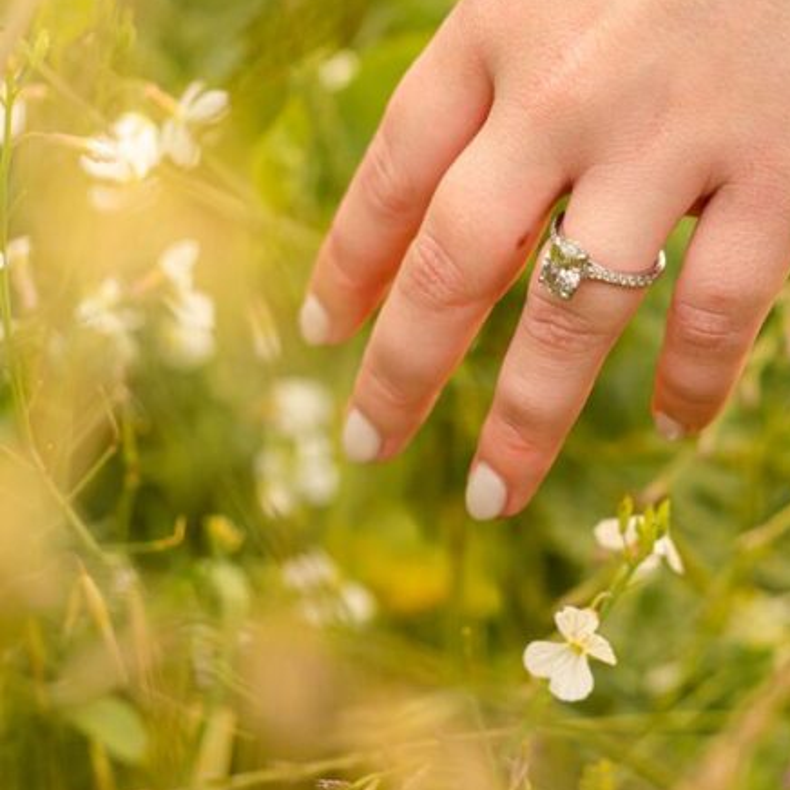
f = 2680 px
Query: Estimate depth: the silver ring setting @ (586, 269). Roughly is fine.
Result: It's 535 mm away.
Query: Give me the depth of the point at (403, 202). Roughly is fine.
Result: It's roughly 574 mm from the lens.
Query: Could you estimate how far the point at (526, 234) is from the camera? Roughly is fine.
Result: Roughly 541 mm.
Query: At what distance from the camera does the point at (0, 653) appear? Roughly is fine.
Result: Looks like 579 mm.
Query: Judging from the image, how far is the silver ring setting @ (586, 269) from the point at (0, 653)? Roughly is fine.
Result: My estimate is 158 mm.
Query: What's the distance from my viewpoint to the point at (593, 189)? Roughly is fine.
Result: 530 mm from the camera.
